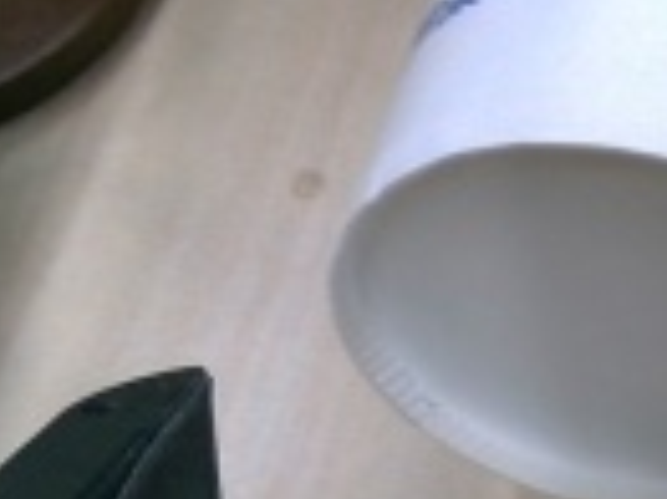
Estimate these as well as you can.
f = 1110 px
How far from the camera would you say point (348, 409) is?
18.6 cm

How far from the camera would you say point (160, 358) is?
19.3 cm

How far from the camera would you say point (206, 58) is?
22.3 cm

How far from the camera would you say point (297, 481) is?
18.1 cm

